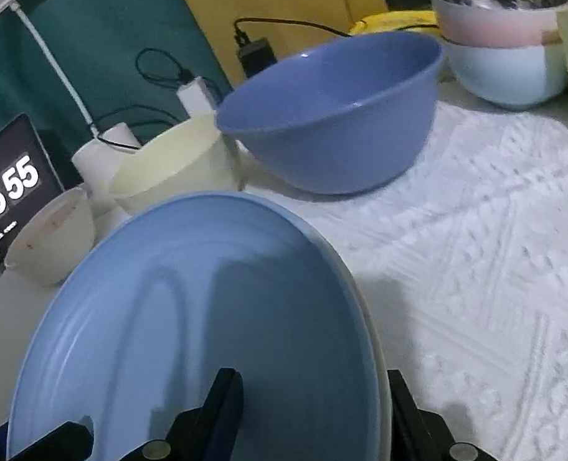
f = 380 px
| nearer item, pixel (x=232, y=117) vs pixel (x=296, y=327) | pixel (x=296, y=327) |
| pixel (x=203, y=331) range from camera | 15.0 centimeters |
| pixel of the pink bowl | (x=494, y=18) |
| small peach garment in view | false |
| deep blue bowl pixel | (x=332, y=114) |
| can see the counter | true |
